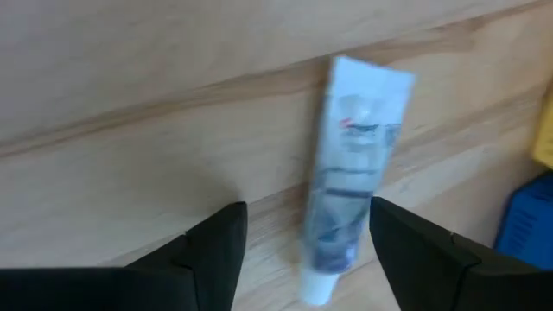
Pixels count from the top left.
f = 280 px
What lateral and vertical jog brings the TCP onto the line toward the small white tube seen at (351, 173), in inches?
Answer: 0.6 in right / 0.7 in up
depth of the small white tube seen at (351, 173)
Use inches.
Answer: 3.8 in
